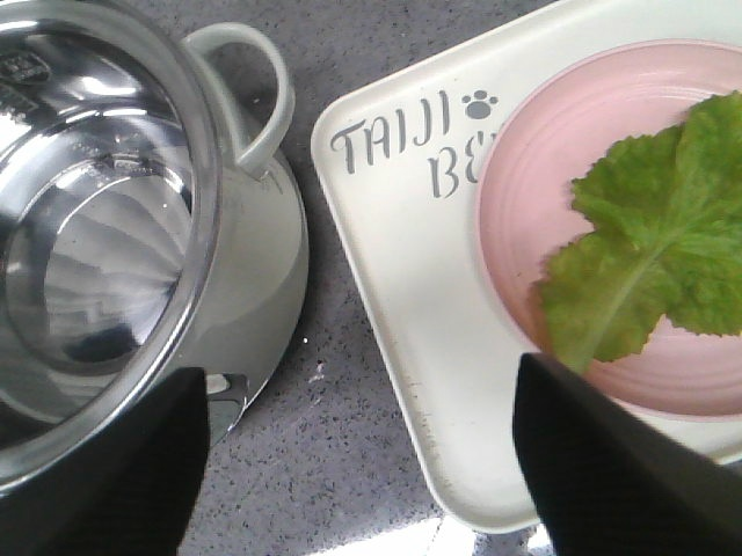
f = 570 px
[request] Is the pink plate positioned to the left or right of the gripper in this frame? Tell me briefly.
[reply] Right for the pink plate.
[request] From the wrist camera view, is the cream-white tray on the gripper's left side?
[reply] No
[request] Ignoring left-right and up-down, how far ahead of the fingers along the gripper's pointing direction is the cream-white tray? Report lengths in cm. Tell me briefly.
[reply] 24.7 cm forward.
